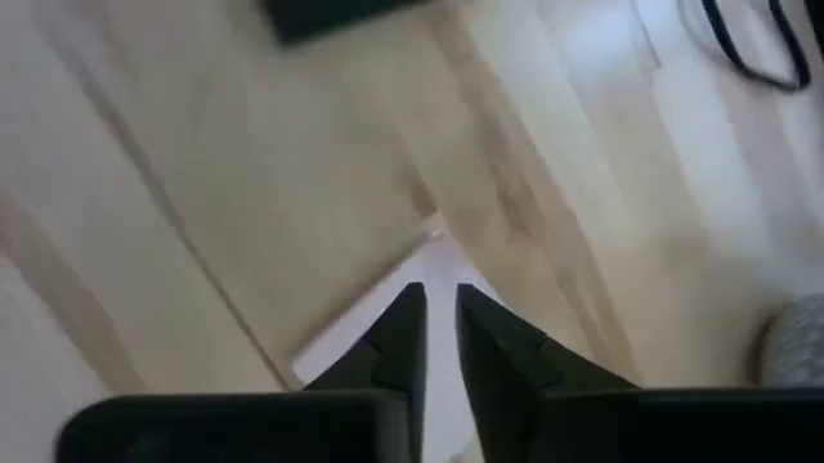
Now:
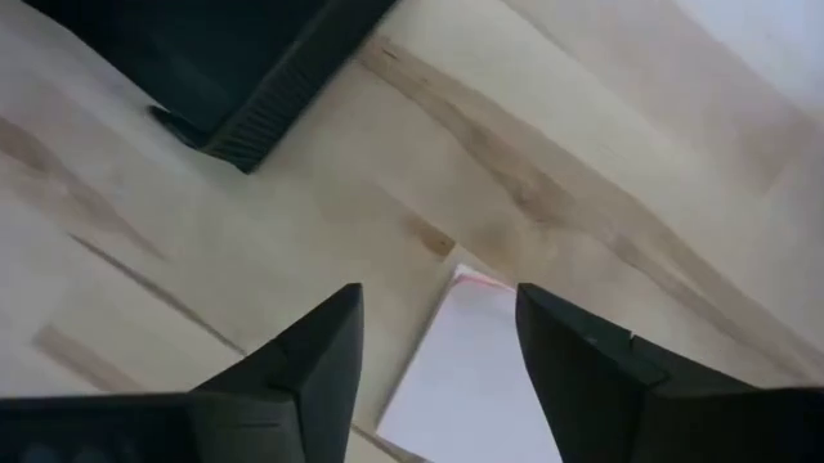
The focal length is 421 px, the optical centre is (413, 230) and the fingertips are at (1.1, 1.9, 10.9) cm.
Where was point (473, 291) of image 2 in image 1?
[443, 252]
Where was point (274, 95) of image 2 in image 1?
out of view
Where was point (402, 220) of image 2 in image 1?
[400, 172]
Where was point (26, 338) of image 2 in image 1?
out of view
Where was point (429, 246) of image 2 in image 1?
[415, 203]
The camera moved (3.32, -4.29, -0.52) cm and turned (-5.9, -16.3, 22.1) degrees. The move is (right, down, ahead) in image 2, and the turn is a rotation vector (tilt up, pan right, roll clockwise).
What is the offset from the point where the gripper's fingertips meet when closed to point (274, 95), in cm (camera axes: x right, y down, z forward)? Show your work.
Match in image 1: out of view, so can't triangulate
Estimated depth ≈ 12.6 cm
Right of the camera = (x - centre x) * depth / focal length = (274 - 413) * 12.6 / 421 = -4.2 cm
Down from the camera = (y - centre y) * depth / focal length = (95 - 230) * 12.6 / 421 = -4.0 cm
Offset = (right, down, depth) - fingertips = (-4.2, -4.0, 12.6) - (1.1, 1.9, 10.9) = (-5.3, -5.9, 1.7) cm
If I closed now, would that point be between the fingertips? no
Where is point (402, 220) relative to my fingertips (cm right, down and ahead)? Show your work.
Match in image 1: (400, 172)
Lens distortion: small
With the camera's turn undone = (400, 172) rotated by (5.9, 16.3, -22.1) degrees = (489, 112)
Parallax in y = 112 - 220 = -108 px
Pixels from centre = 112 - 230 = -118 px
Depth = (focal length * move down - pixels from centre * move ahead) / parallax = (421 * (-4.29) - (-118) * (-0.52)) / (-108) = (-1806.09 - 61.36) / (-108) = -1867.45 / (-108) = 17.3 cm
Right of the camera = (x - centre x) * depth / focal length = (402 - 413) * 17.3 / 421 = -0.5 cm
Down from the camera = (y - centre y) * depth / focal length = (220 - 230) * 17.3 / 421 = -0.4 cm
Offset = (right, down, depth) - fingertips = (-0.5, -0.4, 17.3) - (1.1, 1.9, 10.9) = (-1.6, -2.3, 6.4) cm
If I closed now, would that point be between the fingertips? no
